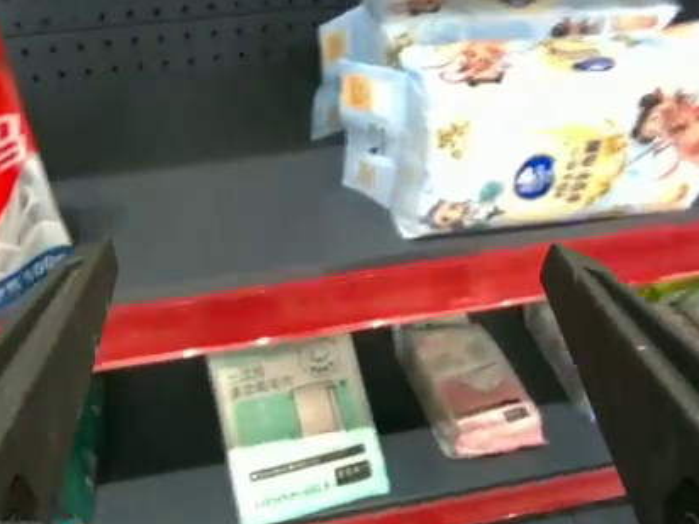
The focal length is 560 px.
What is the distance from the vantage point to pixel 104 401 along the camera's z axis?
66.8 cm

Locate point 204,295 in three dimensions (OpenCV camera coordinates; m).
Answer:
(-0.088, 0.021, 0.330)

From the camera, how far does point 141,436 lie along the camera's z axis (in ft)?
2.114

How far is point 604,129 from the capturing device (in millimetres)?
336

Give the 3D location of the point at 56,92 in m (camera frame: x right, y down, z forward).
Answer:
(-0.275, -0.160, 0.504)

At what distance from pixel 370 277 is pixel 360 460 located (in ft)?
1.113

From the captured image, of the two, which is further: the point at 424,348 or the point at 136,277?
the point at 424,348

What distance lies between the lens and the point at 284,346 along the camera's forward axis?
62.7 centimetres

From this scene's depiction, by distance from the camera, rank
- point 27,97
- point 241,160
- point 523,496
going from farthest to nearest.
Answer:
point 523,496
point 27,97
point 241,160

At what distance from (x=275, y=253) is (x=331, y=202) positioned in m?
0.065

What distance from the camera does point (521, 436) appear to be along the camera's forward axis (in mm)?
692

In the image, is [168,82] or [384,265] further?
[168,82]

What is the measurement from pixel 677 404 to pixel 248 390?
1.819ft

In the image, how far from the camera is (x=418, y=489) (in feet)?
2.110

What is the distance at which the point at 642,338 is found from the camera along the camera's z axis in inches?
4.10

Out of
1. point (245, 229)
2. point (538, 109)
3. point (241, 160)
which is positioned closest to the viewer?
point (538, 109)

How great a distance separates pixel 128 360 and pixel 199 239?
0.089m

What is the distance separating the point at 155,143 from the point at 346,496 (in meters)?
0.418

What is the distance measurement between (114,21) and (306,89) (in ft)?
0.594

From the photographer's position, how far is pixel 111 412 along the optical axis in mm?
661

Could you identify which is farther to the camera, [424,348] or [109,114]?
[424,348]

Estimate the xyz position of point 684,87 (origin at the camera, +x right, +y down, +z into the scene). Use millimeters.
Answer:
(184, -96, 334)

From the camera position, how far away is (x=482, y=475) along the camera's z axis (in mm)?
671
